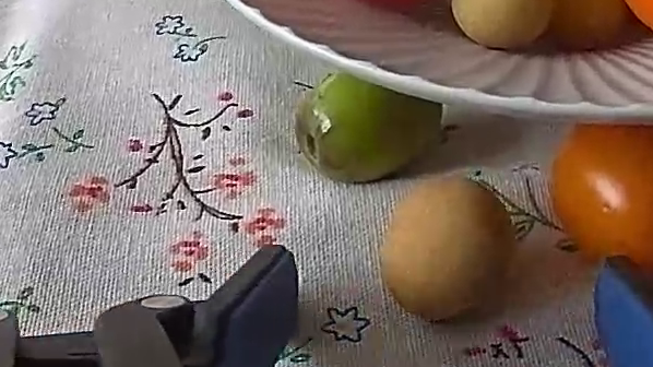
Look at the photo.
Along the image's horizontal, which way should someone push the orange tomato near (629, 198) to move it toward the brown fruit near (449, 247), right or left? left
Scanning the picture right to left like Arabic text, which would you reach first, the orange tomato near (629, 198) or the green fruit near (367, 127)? the orange tomato
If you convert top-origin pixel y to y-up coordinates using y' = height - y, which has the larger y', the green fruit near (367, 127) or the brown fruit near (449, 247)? the green fruit
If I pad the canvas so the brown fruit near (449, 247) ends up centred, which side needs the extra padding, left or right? right
